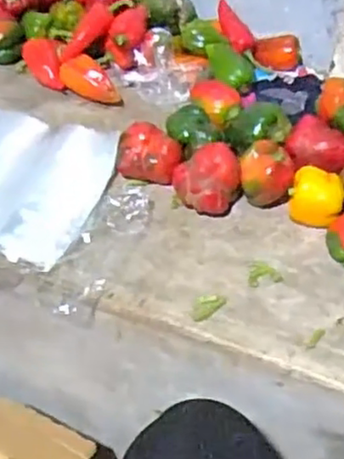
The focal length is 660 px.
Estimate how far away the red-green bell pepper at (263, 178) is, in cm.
65.0
